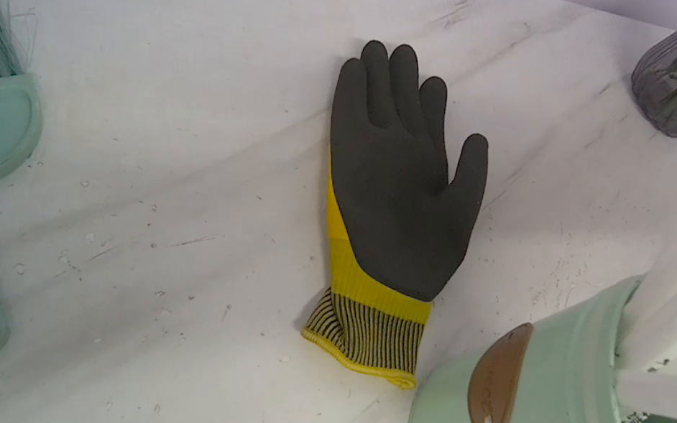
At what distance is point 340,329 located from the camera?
282 mm

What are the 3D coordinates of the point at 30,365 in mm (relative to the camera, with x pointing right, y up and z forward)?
(-142, -69, 240)

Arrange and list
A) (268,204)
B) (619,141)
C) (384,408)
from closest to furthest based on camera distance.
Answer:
(384,408), (268,204), (619,141)

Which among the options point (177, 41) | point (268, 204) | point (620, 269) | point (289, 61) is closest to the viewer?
point (268, 204)

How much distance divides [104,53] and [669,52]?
20.41 inches

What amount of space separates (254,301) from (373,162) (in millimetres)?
116

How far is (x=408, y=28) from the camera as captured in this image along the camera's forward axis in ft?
1.415

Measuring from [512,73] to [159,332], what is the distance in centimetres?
37.1

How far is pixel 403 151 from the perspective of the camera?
0.340 meters

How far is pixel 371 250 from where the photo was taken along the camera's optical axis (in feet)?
0.987

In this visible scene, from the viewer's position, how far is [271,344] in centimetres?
27.7

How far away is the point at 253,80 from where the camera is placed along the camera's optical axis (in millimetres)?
352

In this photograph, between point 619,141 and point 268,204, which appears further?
point 619,141

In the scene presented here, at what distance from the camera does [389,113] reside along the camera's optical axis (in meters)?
0.354

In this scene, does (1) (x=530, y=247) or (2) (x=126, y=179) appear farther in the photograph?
(1) (x=530, y=247)

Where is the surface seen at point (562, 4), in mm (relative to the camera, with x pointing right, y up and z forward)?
(255, 218, 537)

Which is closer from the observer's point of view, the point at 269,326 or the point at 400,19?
the point at 269,326

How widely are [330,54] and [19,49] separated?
0.640ft

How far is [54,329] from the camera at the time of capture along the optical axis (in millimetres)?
250

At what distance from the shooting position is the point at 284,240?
1.010 feet

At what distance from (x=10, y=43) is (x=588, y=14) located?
0.552 meters

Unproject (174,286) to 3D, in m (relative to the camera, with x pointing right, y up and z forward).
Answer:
(-0.088, -0.040, 0.275)

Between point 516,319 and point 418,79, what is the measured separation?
0.187 m
